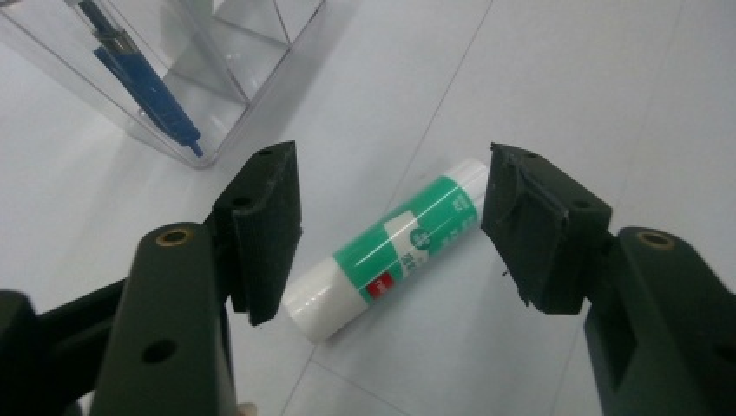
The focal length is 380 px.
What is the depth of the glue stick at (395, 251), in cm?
14.8
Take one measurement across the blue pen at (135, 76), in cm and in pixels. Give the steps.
Actual size ≈ 1.2 cm
Opposite edges: (124, 86), (149, 64)
Apparent size = sqrt((149 - 124)^2 + (86 - 64)^2) = 33 px
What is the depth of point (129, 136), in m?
0.199
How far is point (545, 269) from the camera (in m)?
0.085
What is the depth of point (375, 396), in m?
0.149
